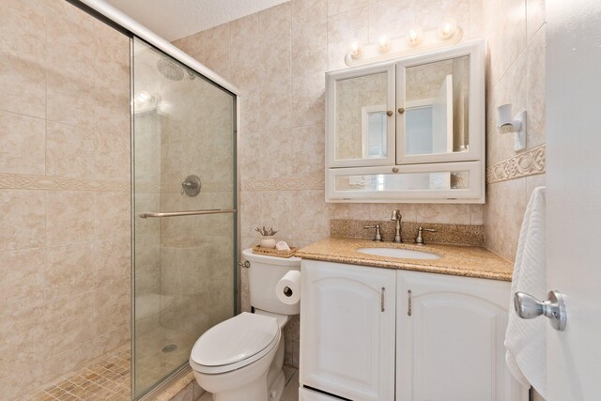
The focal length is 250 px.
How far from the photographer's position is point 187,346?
5.06ft

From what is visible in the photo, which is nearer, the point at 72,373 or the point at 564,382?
the point at 564,382

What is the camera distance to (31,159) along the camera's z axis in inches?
55.1

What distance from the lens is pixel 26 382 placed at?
136 cm

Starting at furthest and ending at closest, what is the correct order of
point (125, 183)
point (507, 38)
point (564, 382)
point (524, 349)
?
point (125, 183) > point (507, 38) > point (524, 349) > point (564, 382)

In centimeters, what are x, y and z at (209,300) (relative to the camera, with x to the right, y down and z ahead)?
(-61, 67, 171)

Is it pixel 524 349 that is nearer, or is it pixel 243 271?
pixel 524 349

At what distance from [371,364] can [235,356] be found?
23.2 inches

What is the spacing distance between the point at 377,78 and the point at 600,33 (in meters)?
1.20

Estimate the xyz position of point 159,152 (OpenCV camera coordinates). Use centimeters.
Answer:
(-75, -26, 136)

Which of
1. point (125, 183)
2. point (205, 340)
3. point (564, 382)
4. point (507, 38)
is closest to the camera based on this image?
point (564, 382)

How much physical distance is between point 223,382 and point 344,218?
1037 millimetres

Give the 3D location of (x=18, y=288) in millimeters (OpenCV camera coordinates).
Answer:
(-1496, 468, 1350)

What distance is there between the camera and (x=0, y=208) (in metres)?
1.29

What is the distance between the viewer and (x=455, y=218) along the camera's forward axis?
1.37 metres

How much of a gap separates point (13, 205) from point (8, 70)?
70cm

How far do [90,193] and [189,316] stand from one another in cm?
103

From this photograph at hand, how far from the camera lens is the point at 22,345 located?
1.36 metres

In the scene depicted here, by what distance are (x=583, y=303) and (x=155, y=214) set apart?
149cm

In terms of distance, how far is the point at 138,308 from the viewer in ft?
4.08

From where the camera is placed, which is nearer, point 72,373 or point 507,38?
point 507,38

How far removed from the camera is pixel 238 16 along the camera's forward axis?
6.17 ft

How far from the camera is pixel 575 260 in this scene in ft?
1.21
